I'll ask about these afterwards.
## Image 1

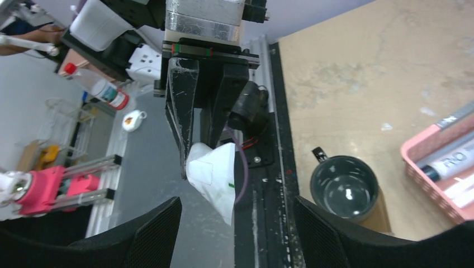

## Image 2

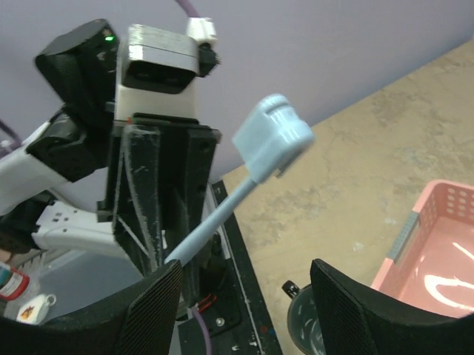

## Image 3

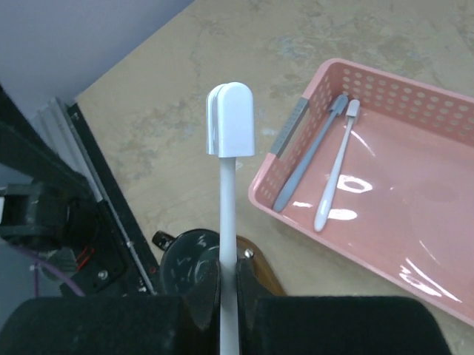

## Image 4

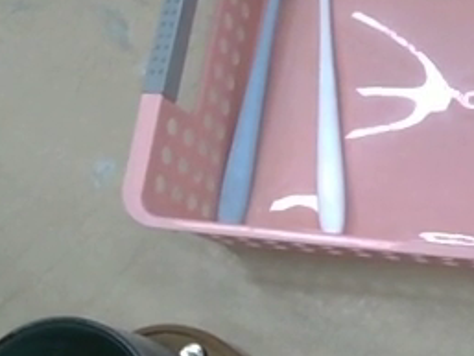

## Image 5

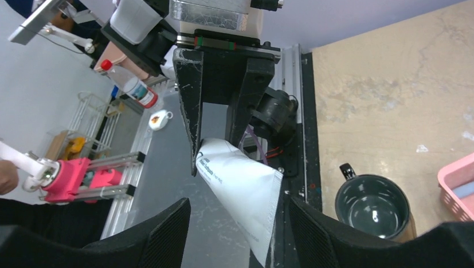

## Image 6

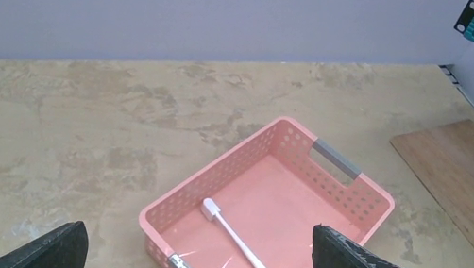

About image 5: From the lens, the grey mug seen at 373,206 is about 0.391 m away.
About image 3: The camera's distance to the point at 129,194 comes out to 0.528 m.
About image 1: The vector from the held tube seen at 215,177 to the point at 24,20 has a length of 1.183 m.
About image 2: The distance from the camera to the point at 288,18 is 0.629 m.
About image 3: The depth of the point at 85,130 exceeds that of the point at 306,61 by 0.101 m.
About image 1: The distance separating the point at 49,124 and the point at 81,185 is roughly 1.960 m.
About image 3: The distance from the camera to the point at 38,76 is 0.592 m.
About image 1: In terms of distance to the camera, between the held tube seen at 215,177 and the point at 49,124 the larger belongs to the point at 49,124.
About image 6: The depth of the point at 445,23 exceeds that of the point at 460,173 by 0.178 m.
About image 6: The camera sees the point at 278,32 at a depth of 0.824 m.
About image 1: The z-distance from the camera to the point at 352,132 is 0.478 m.
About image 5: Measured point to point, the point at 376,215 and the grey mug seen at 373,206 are 0.016 m apart.
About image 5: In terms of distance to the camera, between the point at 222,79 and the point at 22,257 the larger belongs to the point at 222,79.
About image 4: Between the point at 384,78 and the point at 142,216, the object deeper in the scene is the point at 384,78.
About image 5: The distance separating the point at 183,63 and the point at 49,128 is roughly 2.576 m.
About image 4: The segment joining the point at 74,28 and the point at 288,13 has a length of 0.141 m.
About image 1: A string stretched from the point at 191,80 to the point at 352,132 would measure 0.393 m.
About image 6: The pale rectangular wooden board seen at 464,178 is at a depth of 0.739 m.
